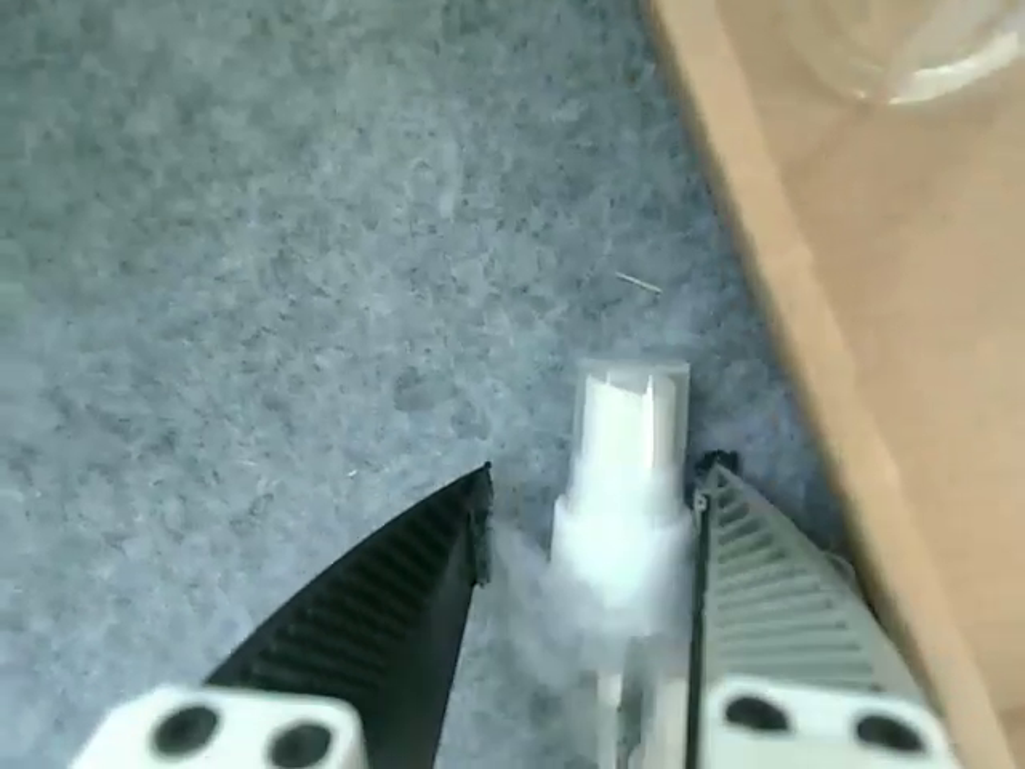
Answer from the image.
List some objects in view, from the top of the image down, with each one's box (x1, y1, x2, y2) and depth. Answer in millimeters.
- cardboard box: [649, 0, 1025, 769]; 108 mm
- clear plastic cup: [785, 0, 1025, 104]; 102 mm
- white plastic tube: [551, 364, 690, 639]; 114 mm

